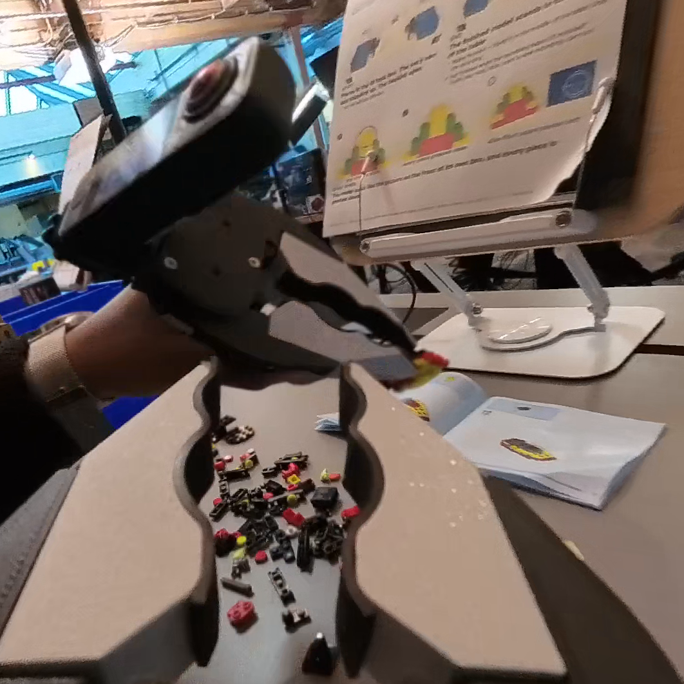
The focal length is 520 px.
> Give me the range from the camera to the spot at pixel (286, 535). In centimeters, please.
Maybe 34.9 centimeters.
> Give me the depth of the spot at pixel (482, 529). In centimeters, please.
8.1 centimeters.
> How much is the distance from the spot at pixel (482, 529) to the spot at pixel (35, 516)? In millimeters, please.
Looks like 71 millimeters.
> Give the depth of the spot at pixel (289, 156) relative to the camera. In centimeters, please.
Roughly 250.9 centimeters from the viewpoint.
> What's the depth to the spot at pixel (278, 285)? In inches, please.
Estimated at 10.9 inches.
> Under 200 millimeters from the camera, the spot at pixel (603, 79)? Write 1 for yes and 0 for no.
0
